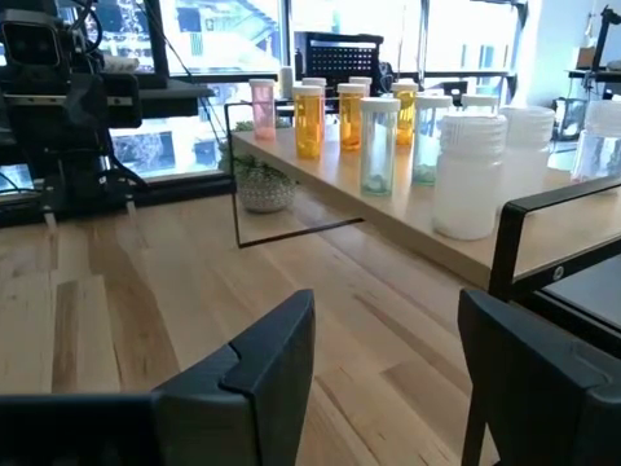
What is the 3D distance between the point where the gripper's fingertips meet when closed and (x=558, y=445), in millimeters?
51

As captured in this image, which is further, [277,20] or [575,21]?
[575,21]

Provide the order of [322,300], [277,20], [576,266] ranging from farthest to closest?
[277,20]
[322,300]
[576,266]

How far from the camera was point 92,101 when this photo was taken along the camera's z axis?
0.493 metres

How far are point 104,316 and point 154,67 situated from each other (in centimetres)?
122.0

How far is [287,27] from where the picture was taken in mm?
3862

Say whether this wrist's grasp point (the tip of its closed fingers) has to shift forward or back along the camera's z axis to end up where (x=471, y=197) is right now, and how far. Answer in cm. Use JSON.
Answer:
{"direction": "forward", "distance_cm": 9.6}

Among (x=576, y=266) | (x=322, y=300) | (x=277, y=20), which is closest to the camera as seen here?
(x=576, y=266)

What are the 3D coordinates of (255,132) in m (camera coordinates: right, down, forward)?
(-0.059, -0.110, 0.466)

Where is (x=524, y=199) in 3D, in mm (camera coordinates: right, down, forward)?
(90, -14, 167)

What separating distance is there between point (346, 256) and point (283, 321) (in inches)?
17.53

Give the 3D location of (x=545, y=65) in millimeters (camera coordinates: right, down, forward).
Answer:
(2545, -1821, 4277)

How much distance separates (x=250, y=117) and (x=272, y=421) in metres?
0.471

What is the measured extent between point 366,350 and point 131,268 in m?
0.305

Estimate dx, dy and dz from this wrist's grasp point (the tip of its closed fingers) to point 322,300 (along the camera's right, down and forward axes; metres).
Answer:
(-0.008, 0.052, 0.327)

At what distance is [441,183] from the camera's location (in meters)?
0.211

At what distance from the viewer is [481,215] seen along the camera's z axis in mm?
207

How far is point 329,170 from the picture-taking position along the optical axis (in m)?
0.343

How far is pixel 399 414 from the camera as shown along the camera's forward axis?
29.4 centimetres

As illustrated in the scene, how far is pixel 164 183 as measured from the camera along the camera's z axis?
766 mm

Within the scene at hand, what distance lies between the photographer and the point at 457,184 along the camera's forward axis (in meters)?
0.204

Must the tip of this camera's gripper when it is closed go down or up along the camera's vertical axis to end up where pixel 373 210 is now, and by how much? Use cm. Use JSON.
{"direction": "up", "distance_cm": 3.3}

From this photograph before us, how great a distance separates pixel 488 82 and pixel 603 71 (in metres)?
1.772

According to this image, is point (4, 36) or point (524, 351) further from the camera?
point (4, 36)

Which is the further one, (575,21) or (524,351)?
(575,21)

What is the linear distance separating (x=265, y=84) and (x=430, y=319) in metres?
0.294

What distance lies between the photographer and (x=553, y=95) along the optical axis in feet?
14.350
